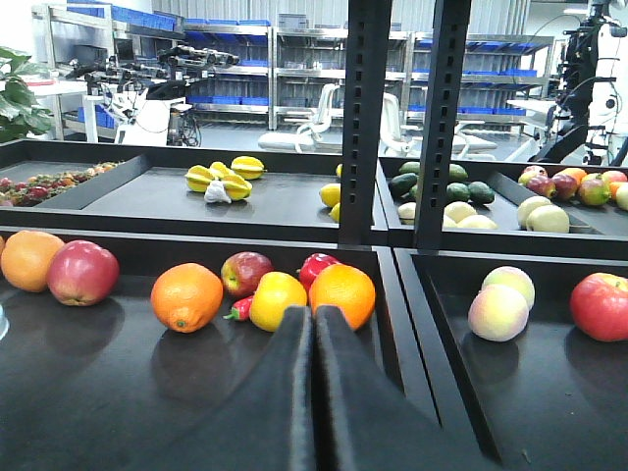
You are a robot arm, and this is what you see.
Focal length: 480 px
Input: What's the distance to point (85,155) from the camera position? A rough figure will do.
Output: 160cm
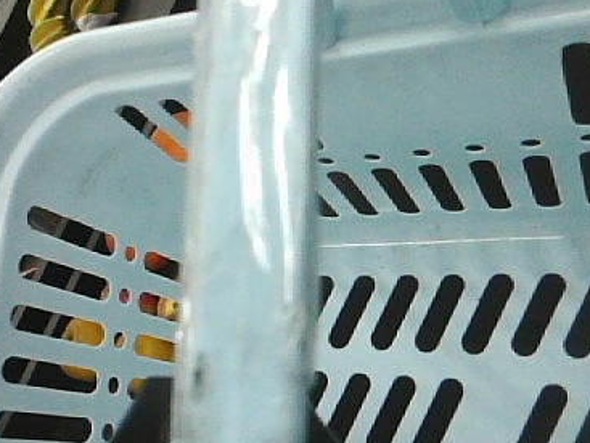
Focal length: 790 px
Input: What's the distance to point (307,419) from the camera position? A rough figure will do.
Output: 8cm
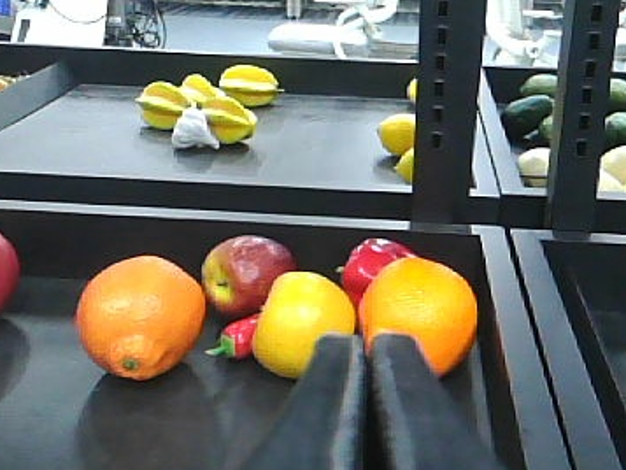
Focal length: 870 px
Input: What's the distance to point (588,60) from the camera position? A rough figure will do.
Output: 75cm
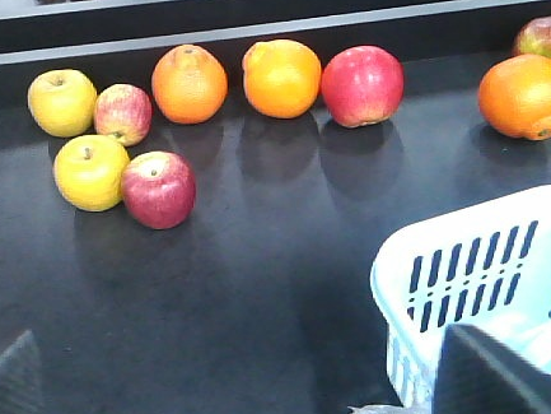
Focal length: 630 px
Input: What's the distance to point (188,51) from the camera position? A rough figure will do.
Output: 72cm
